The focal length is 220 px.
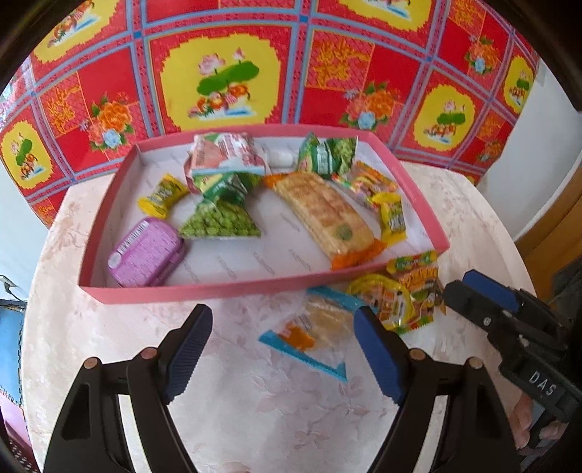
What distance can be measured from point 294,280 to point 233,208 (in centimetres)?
6.5

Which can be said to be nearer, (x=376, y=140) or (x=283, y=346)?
(x=283, y=346)

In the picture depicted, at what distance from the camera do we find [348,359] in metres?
0.127

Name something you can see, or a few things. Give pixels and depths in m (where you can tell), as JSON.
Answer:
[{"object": "pink box", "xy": [189, 291], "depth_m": 0.119}, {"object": "yellow gummy pack", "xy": [407, 295], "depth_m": 0.125}, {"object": "long orange cracker pack", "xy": [324, 215], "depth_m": 0.160}, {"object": "clear blue-edged packet", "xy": [313, 328]}, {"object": "green pea bag", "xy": [218, 222], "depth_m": 0.147}, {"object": "purple tin", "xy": [146, 251], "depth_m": 0.136}]

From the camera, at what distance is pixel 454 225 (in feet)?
0.672

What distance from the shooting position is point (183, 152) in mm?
213

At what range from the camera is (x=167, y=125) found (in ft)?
0.616

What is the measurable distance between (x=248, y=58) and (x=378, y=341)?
23.4 centimetres

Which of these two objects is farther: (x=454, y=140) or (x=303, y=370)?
(x=454, y=140)

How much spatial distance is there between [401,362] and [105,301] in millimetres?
182

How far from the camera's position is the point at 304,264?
16.2 cm

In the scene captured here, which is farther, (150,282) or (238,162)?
(238,162)

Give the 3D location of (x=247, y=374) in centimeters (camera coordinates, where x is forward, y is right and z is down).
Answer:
(11.8, -2.1, 7.7)

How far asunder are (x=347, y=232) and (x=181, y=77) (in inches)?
8.09

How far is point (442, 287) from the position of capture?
0.141 m

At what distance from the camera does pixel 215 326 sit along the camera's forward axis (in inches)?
5.24

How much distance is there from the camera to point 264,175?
18.9 centimetres

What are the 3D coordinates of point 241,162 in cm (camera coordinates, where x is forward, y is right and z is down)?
(17.3, -3.3, -7.1)
